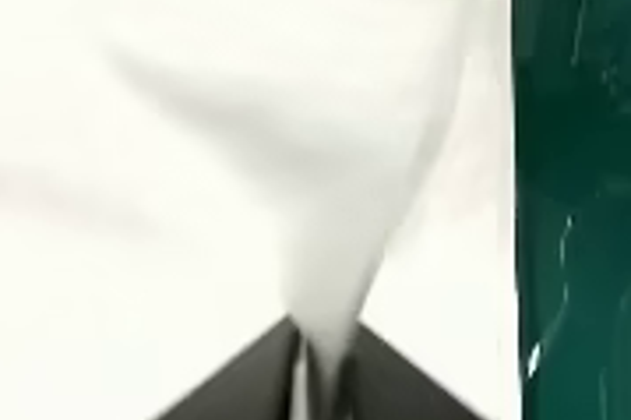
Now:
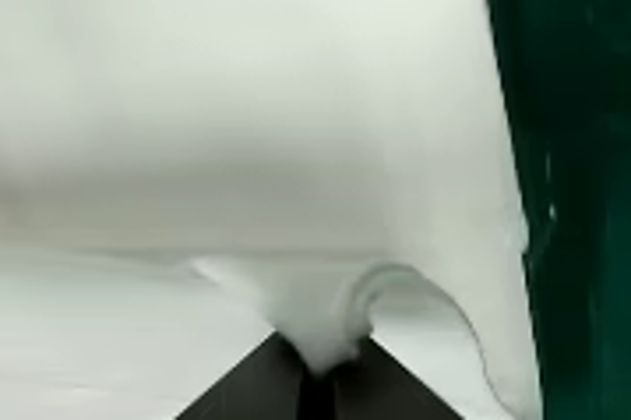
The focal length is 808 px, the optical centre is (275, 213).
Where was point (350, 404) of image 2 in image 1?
on the gripper
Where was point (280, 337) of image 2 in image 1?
on the gripper
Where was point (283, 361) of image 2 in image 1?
on the gripper
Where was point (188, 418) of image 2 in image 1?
on the gripper
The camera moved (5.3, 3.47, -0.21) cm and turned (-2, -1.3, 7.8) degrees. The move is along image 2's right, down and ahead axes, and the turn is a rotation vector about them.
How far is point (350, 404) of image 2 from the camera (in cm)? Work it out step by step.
In image 1: it moves with the camera, so can't triangulate
Estimated depth: about 12.3 cm
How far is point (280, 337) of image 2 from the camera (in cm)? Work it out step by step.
In image 1: it moves with the camera, so can't triangulate
Estimated depth: about 14.9 cm
